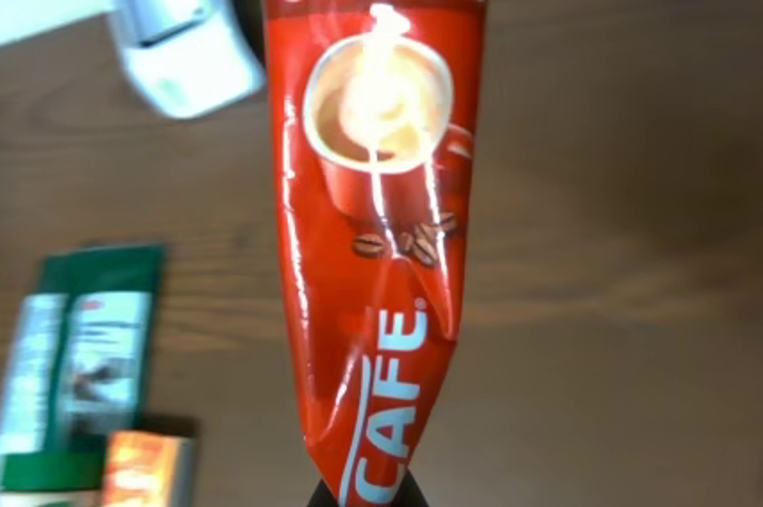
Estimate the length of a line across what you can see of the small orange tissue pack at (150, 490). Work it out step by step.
Actual size ~ 5.9 cm
Endpoints: (102, 486), (186, 494)
Size in the image = sqrt((186 - 102)**2 + (494 - 486)**2) = 84 px
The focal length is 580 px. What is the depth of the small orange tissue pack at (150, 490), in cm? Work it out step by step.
Depth = focal length * actual size / size in the image = 580 * 5.9 / 84 = 40.7 cm
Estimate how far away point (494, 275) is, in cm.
37.3
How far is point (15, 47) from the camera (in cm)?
60.7
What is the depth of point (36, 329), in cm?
47.9
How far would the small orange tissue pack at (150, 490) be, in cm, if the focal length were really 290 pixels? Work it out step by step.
Depth = focal length * actual size / size in the image = 290 * 5.9 / 84 = 20.4 cm
